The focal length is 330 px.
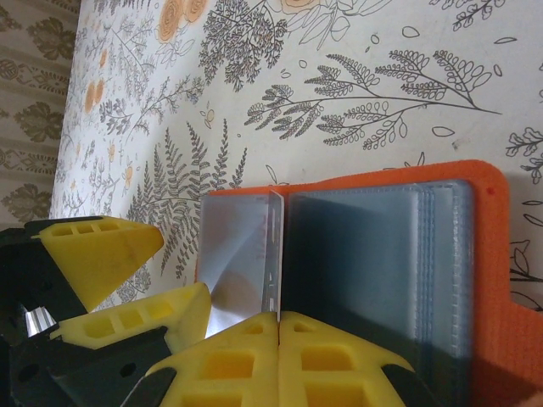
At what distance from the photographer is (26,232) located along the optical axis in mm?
173

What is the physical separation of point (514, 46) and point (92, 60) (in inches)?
18.22

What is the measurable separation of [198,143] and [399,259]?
149 mm

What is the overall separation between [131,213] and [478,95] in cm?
25.2

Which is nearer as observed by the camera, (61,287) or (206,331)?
(206,331)

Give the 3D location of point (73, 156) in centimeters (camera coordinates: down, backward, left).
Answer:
(-6.3, -44.0, 26.9)

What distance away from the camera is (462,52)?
0.315ft

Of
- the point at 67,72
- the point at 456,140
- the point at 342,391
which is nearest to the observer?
the point at 342,391

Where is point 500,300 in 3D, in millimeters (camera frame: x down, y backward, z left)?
(21, -69, -48)

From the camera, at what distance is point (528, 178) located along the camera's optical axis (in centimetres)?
8.2

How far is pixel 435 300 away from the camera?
76mm

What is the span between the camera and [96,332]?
0.411ft

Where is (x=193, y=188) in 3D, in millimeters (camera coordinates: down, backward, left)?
(-9, -201, 49)

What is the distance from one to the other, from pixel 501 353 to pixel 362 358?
0.030 m

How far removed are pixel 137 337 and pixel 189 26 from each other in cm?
20.1

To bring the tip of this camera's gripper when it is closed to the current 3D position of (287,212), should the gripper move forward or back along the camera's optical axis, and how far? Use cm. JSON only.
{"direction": "forward", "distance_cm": 3.3}

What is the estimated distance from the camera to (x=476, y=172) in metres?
0.076

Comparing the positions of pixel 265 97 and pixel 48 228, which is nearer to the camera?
pixel 265 97

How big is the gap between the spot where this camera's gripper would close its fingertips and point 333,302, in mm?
19

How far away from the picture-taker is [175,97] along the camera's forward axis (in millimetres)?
232

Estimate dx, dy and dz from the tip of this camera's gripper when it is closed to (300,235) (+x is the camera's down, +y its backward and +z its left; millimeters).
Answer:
(-24, -25, -8)

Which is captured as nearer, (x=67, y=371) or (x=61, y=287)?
(x=67, y=371)

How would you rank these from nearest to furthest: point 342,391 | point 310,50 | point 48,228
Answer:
point 342,391 < point 310,50 < point 48,228

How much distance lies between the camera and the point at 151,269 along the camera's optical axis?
9.20 inches

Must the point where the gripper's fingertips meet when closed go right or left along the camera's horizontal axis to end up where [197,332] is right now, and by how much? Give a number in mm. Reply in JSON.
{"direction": "left", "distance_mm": 35}

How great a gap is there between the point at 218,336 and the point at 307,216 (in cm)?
5.4

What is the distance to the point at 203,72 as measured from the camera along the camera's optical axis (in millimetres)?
206
